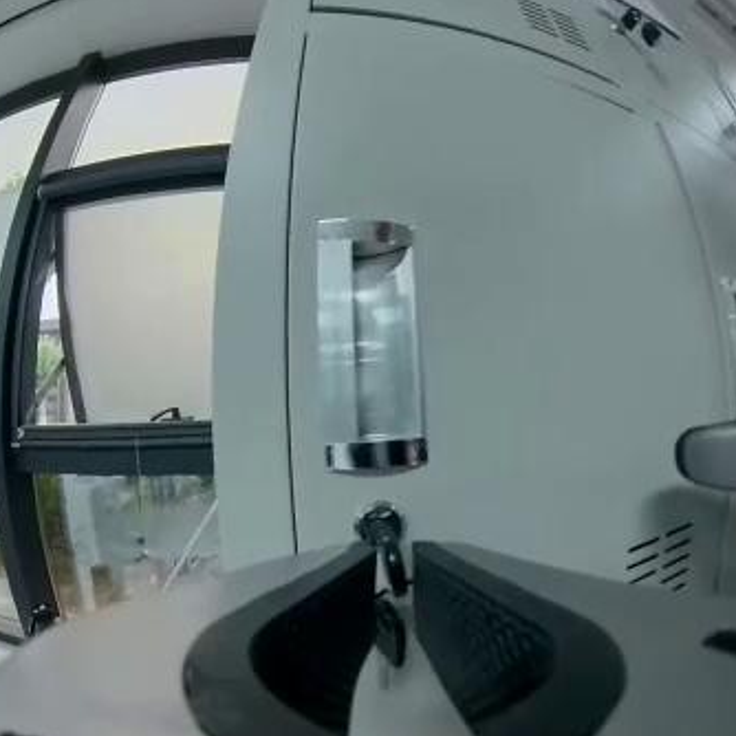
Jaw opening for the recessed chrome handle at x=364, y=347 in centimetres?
Just about 4 cm.
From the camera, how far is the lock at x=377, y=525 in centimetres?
It's 12 cm away.
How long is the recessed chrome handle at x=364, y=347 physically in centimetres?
Looks like 11 cm.
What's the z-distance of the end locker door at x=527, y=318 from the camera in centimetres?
Depth: 15 cm.
